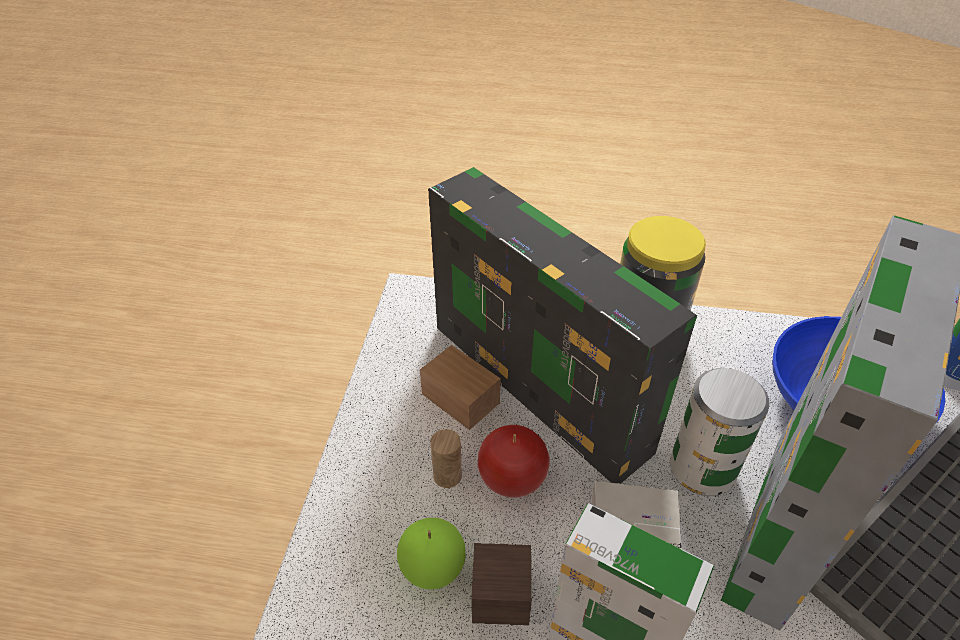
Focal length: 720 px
Nearer to camera: point (x=354, y=89), or the block located at (x=501, y=584)?
(A) the block located at (x=501, y=584)
(B) point (x=354, y=89)
A
Nearer to camera: point (x=440, y=317), or the can located at (x=718, y=430)?
(A) point (x=440, y=317)
(B) the can located at (x=718, y=430)
B
Nearer to camera: point (x=441, y=279), or the box located at (x=556, y=322)?
(A) point (x=441, y=279)
(B) the box located at (x=556, y=322)
B
Nearer to camera: point (x=550, y=5), or point (x=607, y=608)?
(A) point (x=607, y=608)
(B) point (x=550, y=5)
A
Nearer to camera: point (x=786, y=261), or point (x=470, y=583)?
(A) point (x=470, y=583)
(B) point (x=786, y=261)
A
In three-dimensional space, how far apart are the block located at (x=501, y=584) and the can located at (x=718, y=430)?
(A) 23.0 cm
(B) 40.5 cm
A
Straight-line distance, point (x=550, y=5) to the box located at (x=556, y=322)?
(A) 656.0 cm
(B) 1418.8 cm
(C) 303.3 cm
(D) 140.3 cm
C
Point (x=470, y=583) and point (x=354, y=89): distance?
(A) 379.9 cm
(B) 243.1 cm
B
